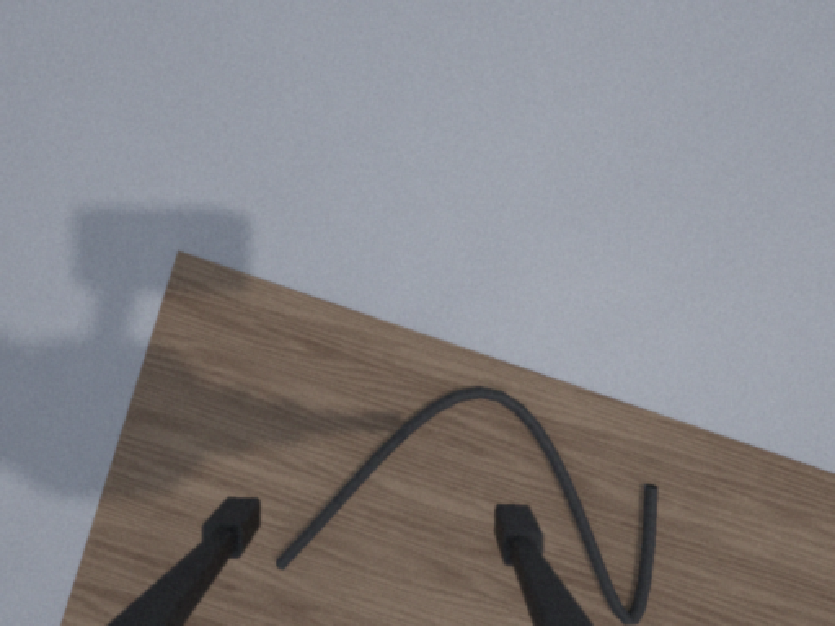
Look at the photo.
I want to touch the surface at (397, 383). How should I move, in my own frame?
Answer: 0.2 cm right, 1.9 cm up, 9.1 cm forward.
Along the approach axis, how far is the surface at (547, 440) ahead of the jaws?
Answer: Roughly 8.4 cm.
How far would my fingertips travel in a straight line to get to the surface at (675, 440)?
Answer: Roughly 16.7 cm.
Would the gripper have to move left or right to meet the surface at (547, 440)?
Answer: Right.
